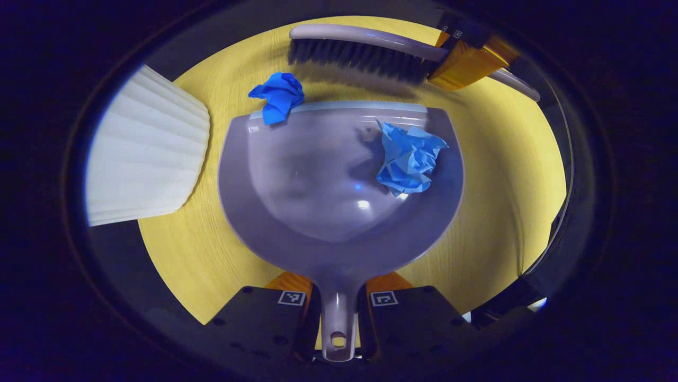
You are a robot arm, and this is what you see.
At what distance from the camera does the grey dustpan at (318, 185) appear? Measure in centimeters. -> 14.4 cm
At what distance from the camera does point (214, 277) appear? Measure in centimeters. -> 15.1 cm
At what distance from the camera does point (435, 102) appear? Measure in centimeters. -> 14.8 cm
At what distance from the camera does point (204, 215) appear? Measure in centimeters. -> 15.1 cm
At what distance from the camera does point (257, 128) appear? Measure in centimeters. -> 13.9 cm
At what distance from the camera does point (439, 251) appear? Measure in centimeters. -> 14.7 cm
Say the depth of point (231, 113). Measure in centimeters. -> 15.1 cm
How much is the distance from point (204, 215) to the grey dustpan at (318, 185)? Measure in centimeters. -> 14.5 cm
